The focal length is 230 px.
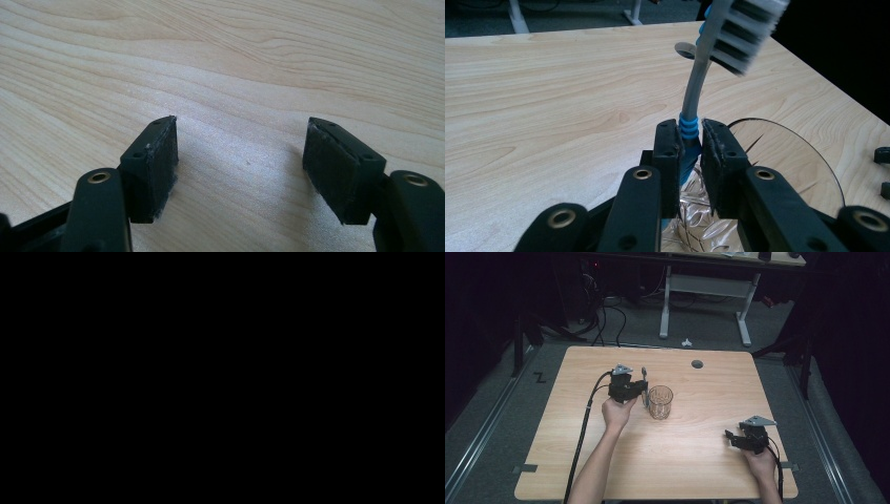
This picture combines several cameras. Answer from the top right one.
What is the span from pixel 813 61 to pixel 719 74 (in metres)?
0.358

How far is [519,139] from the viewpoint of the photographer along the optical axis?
0.673ft

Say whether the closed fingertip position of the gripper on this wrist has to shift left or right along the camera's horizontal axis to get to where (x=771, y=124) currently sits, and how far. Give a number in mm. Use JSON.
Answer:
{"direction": "right", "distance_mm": 57}

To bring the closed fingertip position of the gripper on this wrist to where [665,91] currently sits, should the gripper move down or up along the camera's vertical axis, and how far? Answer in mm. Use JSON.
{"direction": "up", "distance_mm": 51}

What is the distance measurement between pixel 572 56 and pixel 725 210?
28.5cm

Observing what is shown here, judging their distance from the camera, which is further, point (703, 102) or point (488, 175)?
point (703, 102)

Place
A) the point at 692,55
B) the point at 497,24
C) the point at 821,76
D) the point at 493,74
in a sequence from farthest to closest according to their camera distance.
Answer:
the point at 497,24
the point at 821,76
the point at 692,55
the point at 493,74

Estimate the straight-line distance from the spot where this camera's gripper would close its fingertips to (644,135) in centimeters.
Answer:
13.7

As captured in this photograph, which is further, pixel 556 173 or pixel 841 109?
pixel 841 109

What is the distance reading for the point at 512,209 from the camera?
0.552 ft

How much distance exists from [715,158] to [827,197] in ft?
0.258

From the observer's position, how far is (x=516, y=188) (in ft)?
0.585

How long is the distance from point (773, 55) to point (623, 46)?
11.78 inches

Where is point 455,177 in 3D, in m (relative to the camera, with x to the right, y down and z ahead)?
(-0.161, 0.039, 0.172)

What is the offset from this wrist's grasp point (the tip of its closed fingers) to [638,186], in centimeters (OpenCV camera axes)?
(-1.9, 1.1, -4.7)

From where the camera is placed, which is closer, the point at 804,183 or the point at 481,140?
the point at 804,183

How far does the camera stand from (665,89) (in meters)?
0.300

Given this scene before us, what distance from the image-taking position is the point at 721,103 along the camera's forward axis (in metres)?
0.311

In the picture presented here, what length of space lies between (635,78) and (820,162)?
0.747ft

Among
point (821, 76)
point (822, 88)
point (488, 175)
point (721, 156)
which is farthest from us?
point (821, 76)

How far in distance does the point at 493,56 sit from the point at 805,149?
1.063 ft

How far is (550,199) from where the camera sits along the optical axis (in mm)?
179

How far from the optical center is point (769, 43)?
1.589 feet

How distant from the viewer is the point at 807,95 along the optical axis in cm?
38.6

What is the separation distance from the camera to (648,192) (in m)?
0.063

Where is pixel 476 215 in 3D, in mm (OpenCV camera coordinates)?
(-135, 64, 160)

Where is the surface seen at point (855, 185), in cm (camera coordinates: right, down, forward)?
(23.3, 7.3, 27.8)
